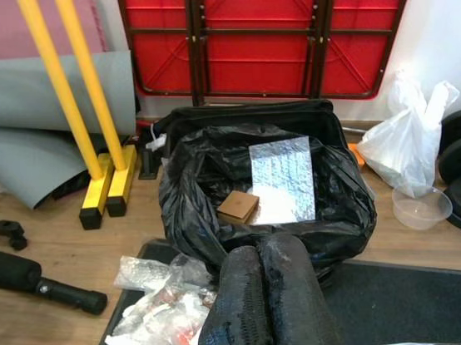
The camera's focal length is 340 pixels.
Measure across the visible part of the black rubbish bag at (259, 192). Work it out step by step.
Actual span ≈ 49.9 cm
Opposite edges: (159, 198), (365, 186)
Span in pixels = √((365 - 159)² + (198 - 186)²) = 206 px
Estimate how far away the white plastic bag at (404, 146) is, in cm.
107.6
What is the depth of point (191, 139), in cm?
94.4
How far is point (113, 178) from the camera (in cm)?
115.1
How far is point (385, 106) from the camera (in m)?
1.299
